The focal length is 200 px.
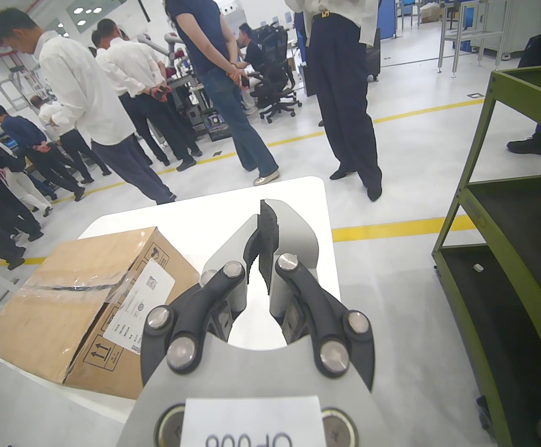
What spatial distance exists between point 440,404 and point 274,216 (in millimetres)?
949

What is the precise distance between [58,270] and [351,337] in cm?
45.3

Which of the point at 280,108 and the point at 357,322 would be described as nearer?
the point at 357,322

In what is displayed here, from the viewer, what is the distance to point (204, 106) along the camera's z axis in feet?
8.787

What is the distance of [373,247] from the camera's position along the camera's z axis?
1025mm

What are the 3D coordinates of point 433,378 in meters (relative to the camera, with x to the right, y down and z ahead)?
(0.587, 0.551, 0.619)

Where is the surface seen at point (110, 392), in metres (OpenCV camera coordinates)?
(-0.204, 0.238, 0.254)

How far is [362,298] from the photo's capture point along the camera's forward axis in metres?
0.877

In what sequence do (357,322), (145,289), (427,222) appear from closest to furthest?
(357,322)
(145,289)
(427,222)

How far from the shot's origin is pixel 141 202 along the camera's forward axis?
204.2 cm

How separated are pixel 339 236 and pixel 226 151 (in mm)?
1704

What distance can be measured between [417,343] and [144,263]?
947 mm

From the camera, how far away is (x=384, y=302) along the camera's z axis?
0.838 m

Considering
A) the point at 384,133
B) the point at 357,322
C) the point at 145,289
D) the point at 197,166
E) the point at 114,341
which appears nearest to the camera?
the point at 357,322

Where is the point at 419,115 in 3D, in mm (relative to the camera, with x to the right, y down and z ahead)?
(1422, -907, 1716)

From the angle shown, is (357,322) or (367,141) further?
(367,141)

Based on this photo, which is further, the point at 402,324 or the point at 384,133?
the point at 384,133

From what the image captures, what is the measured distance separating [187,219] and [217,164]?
1721 millimetres

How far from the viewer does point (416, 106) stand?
6.003ft

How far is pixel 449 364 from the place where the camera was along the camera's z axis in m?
0.626

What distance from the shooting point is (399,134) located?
5.295ft

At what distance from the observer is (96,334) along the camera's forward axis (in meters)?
0.241

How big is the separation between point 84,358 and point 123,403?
14.9 cm
